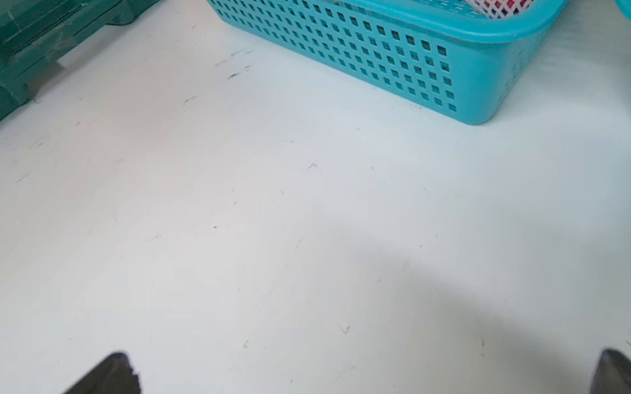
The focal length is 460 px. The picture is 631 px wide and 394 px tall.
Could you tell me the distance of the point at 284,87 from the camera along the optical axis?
1.191ft

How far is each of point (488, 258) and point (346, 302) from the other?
0.080m

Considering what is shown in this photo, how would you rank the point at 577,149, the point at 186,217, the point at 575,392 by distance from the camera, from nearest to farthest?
1. the point at 575,392
2. the point at 577,149
3. the point at 186,217

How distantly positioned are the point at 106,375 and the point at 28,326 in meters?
0.235

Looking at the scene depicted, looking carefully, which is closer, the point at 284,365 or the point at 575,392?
the point at 575,392

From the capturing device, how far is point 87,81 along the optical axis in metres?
0.425

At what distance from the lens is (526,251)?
0.245 meters

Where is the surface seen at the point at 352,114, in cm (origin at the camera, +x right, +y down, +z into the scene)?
(2.9, -5.8, 33.0)

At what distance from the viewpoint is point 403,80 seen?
11.92 inches

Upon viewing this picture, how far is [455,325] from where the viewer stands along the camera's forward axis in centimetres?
23.4

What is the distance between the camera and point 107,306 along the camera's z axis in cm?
28.8

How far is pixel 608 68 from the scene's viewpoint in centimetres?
29.9

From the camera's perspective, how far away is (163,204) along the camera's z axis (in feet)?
1.060

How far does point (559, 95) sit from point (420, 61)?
0.108 meters

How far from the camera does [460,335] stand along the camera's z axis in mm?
231

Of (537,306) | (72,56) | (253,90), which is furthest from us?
(72,56)

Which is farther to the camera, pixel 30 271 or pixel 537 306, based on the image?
pixel 30 271

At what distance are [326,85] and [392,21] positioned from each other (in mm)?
106

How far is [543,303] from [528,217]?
0.047m

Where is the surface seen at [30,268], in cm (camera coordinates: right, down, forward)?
(-18.0, 3.9, 31.8)

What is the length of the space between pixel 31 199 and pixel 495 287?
323 mm

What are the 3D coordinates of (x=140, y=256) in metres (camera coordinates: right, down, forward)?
(-0.107, 0.032, 0.302)

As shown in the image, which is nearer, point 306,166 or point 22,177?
point 306,166
